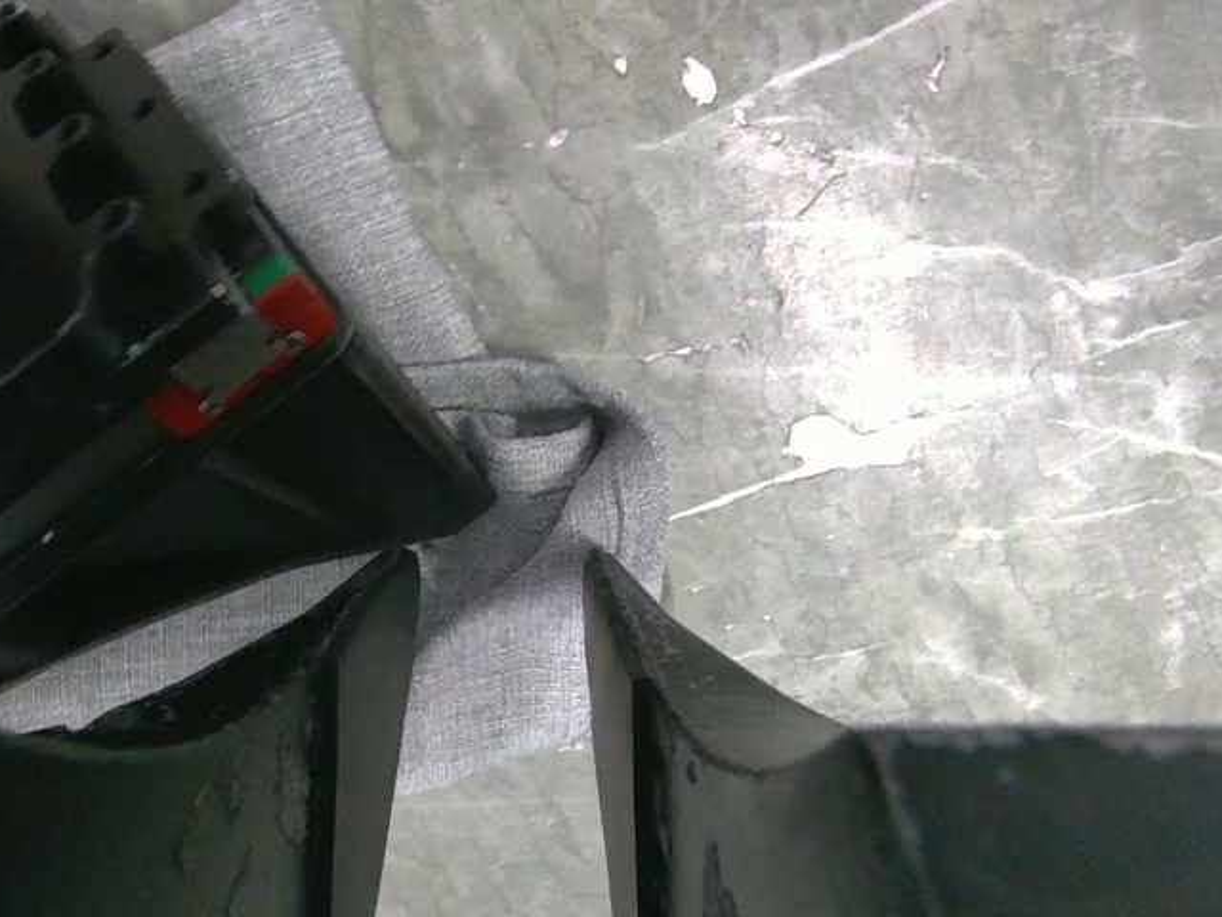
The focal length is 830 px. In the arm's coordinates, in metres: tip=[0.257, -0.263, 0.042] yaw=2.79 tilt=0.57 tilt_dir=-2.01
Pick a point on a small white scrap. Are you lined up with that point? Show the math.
Small white scrap: at (699, 85)
Where the gripper would land: (497, 496)
Error right in the picture ~ 0.039 m
Error up in the picture ~ 0.083 m
Picture right, in the arm's axes = (cos(yaw), sin(yaw)) = (cos(2.79), sin(2.79)) = (-0.939, 0.344)
Picture up, in the arm's axes = (-sin(yaw), cos(yaw)) = (-0.344, -0.939)
Move = error right * picture right + error up * picture up = 0.039 * (-0.939, 0.344) + 0.083 * (-0.344, -0.939) = (-0.065, -0.065) m
Goal = tip + move = (0.257, -0.263) + (-0.065, -0.065) = (0.192, -0.328) m
Length of the move = sqrt((-0.065)**2 + (-0.065)**2) = 0.092 m
Lined up (within 0.02 m)? 0.092 >= 0.02, so no
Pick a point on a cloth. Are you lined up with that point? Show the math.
Cloth: at (566, 449)
Where the gripper would land: (497, 496)
Error right in the picture ~ 0.014 m
Error up in the picture ~ 0.014 m
Picture right, in the arm's axes = (cos(yaw), sin(yaw)) = (cos(2.79), sin(2.79)) = (-0.939, 0.344)
Picture up, in the arm's axes = (-sin(yaw), cos(yaw)) = (-0.344, -0.939)
Move = error right * picture right + error up * picture up = 0.014 * (-0.939, 0.344) + 0.014 * (-0.344, -0.939) = (-0.018, -0.008) m
Goal = tip + move = (0.257, -0.263) + (-0.018, -0.008) = (0.239, -0.271) m
Length of the move = sqrt((-0.018)**2 + (-0.008)**2) = 0.01970 m
Lined up (within 0.02 m)? 0.01970 < 0.02, so yes
